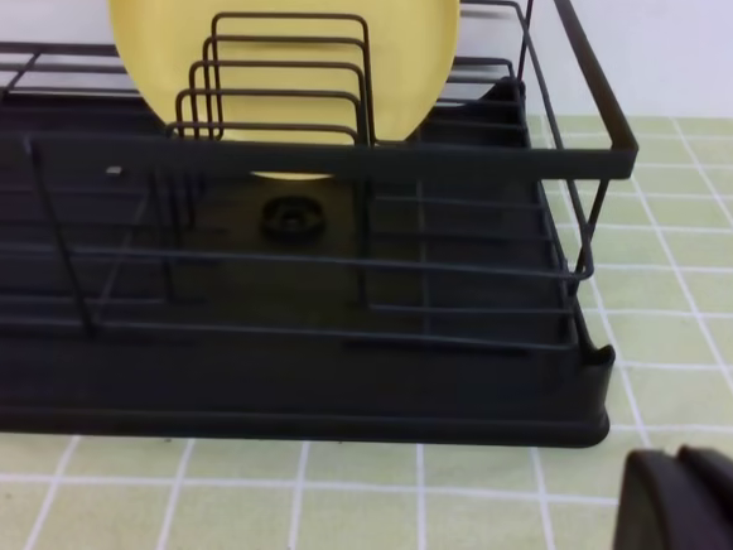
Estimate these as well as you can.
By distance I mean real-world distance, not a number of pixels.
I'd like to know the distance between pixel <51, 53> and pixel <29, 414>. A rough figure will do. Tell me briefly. As the crow flies, pixel <51, 53> to pixel <29, 414> is 33 centimeters.
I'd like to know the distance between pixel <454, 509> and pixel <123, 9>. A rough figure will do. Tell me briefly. As the crow flies, pixel <454, 509> to pixel <123, 9> is 30 centimeters.
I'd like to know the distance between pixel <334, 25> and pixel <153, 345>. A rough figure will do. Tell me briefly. As the crow flies, pixel <334, 25> to pixel <153, 345> is 21 centimeters.
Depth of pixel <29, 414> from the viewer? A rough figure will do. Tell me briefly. Pixel <29, 414> has a depth from the camera of 30 centimeters.
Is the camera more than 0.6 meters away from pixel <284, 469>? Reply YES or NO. NO
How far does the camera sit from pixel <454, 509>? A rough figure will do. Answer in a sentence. The estimated depth of pixel <454, 509> from the camera is 29 centimeters.
